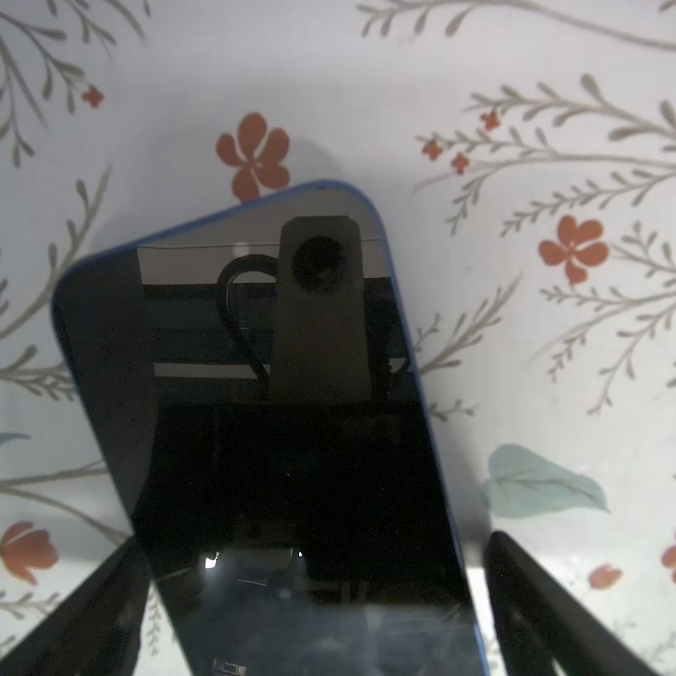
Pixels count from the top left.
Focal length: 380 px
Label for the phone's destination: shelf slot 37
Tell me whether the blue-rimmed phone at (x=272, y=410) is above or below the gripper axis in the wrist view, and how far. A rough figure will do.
33 mm up
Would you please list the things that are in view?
In view are a dark-screened phone with a blue edge, a white surface with a floral and leaf pattern, and two dark gripper fingers.
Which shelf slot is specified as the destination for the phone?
The phone should go in shelf slot 37.
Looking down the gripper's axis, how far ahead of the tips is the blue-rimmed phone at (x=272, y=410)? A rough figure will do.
11 mm
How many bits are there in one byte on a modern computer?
Eight bits
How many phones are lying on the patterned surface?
One phone
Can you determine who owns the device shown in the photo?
The photo does not show who owns the device, so I cannot tell.
